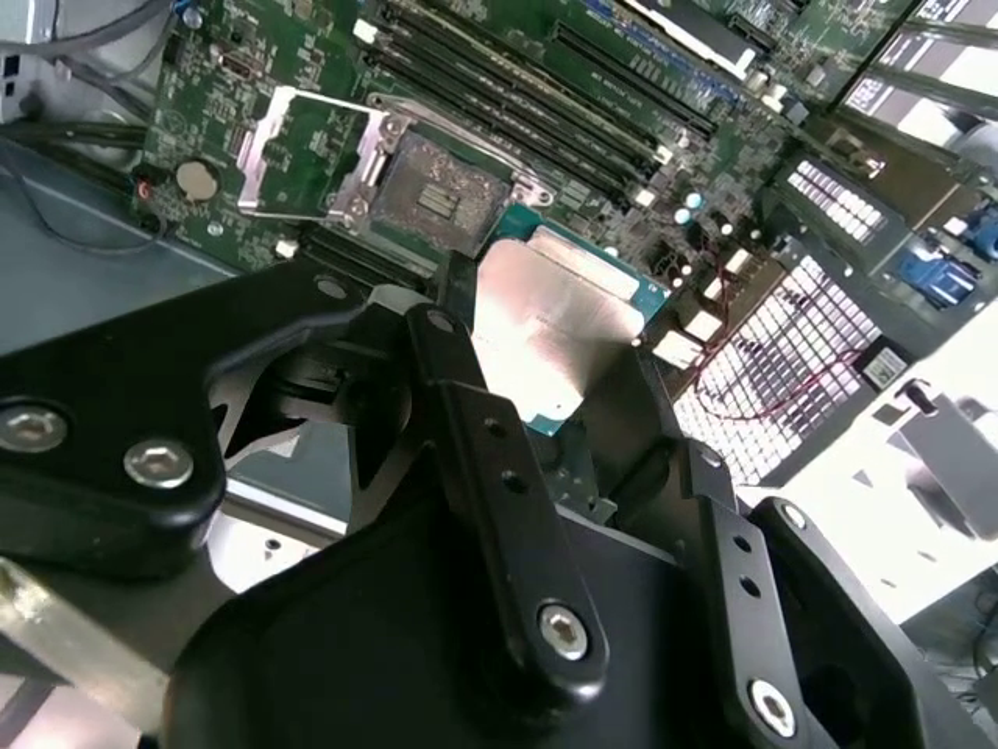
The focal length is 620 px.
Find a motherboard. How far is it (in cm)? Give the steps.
Pixel: (396, 128)
Edges: (145, 149), (799, 149)
Apparent span = 799 - 145 = 654 px
Real span ~ 32.7 cm
Depth = focal length * real span / apparent span = 620 * 32.7 / 654 = 31.0 cm
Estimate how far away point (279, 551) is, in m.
0.46
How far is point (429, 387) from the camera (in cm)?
9.2
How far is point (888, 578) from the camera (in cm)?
51.6
